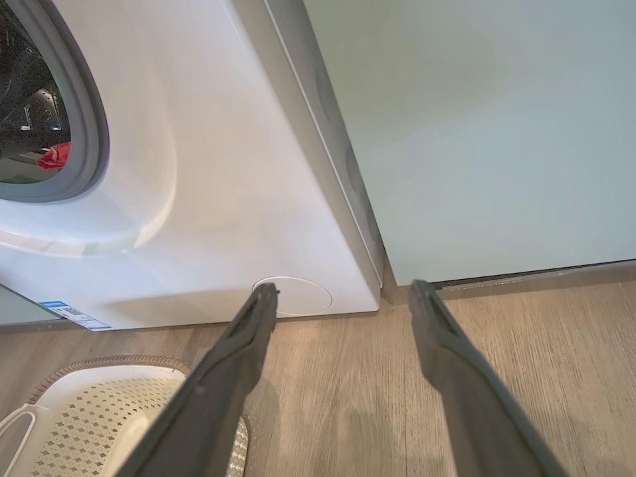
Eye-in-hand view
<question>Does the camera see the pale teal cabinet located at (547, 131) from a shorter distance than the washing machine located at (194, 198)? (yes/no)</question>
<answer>Yes</answer>
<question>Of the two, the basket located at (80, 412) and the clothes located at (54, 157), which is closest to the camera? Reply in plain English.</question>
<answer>The nearer to the camera, of the basket located at (80, 412) and the clothes located at (54, 157), is the clothes.</answer>
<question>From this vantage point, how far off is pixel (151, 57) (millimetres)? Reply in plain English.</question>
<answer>Pixel (151, 57) sits 221 millimetres from the camera.</answer>
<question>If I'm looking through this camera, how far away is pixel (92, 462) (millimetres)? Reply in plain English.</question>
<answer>In this image, the depth of pixel (92, 462) is roughly 482 millimetres.</answer>
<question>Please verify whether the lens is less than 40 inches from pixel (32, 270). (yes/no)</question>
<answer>Yes</answer>
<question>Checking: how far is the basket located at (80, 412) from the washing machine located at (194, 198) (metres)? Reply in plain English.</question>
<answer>The Euclidean distance from the basket located at (80, 412) to the washing machine located at (194, 198) measures 0.404 metres.</answer>
